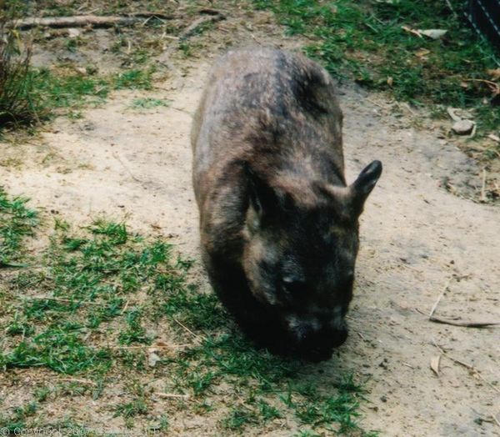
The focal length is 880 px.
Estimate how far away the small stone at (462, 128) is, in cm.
724.2
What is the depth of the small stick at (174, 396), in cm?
403.5
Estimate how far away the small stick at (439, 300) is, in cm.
519.3
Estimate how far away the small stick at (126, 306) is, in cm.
464.6
